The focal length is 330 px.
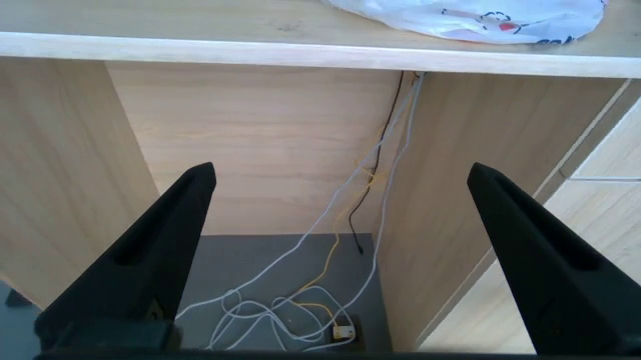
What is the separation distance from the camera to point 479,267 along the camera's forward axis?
56.6cm

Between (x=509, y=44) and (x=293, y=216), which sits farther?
(x=293, y=216)

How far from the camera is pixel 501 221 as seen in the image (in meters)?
0.11

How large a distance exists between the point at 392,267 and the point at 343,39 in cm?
83.2

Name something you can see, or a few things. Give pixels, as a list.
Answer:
- floor cables (299, 299)

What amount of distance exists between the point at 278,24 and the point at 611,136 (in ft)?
1.19

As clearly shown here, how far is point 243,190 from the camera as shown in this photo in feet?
3.36

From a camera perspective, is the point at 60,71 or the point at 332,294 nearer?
the point at 60,71

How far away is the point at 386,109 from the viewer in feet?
2.78

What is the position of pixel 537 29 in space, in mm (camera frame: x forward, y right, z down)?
(287, 188, -140)

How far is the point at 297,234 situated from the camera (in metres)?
1.22

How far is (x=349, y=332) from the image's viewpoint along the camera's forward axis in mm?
1009

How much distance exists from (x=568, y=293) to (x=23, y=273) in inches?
28.78

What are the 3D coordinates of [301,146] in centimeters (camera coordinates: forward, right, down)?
(91.5, -5.7, -11.6)

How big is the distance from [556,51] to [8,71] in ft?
2.26

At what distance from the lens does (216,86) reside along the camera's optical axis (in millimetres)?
766

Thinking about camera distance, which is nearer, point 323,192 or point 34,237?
point 34,237

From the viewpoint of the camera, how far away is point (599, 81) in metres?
0.35
